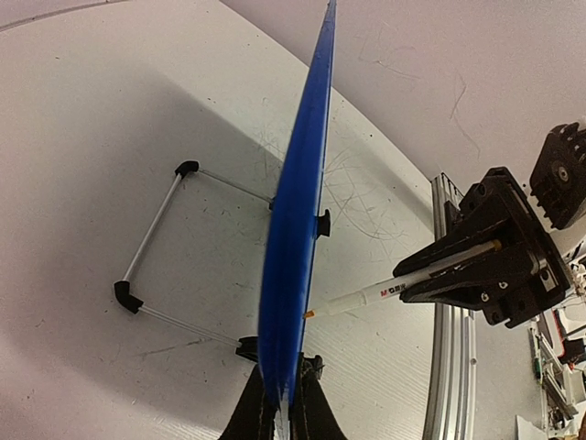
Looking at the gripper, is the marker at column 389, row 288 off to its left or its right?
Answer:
The marker at column 389, row 288 is positioned to the gripper's right.
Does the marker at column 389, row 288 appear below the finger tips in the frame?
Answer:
No.
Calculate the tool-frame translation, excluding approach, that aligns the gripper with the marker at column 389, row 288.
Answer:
In the gripper frame, pointing the fingers straight at the marker at column 389, row 288 calls for a shift of 2.3 in to the right and 0.9 in down.
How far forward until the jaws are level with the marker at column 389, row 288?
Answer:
Projected onto the approach axis, the distance from the fingertips to the marker at column 389, row 288 comes to 2.8 in.
